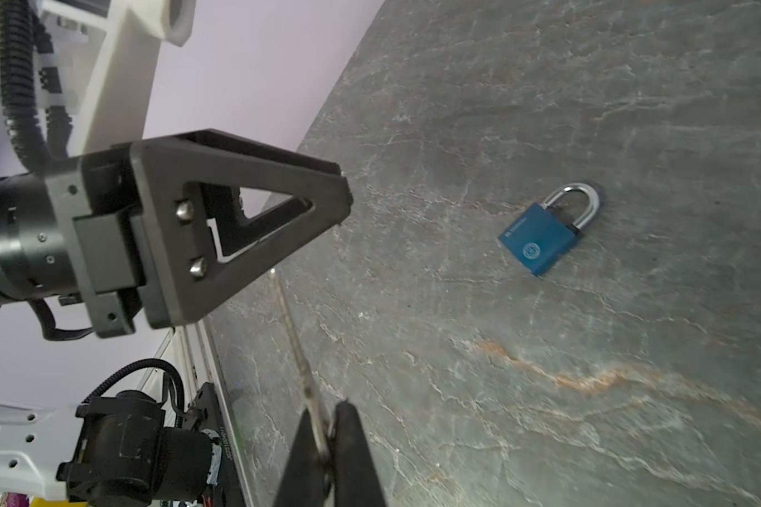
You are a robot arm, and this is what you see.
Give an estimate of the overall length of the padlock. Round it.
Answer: about 6 cm
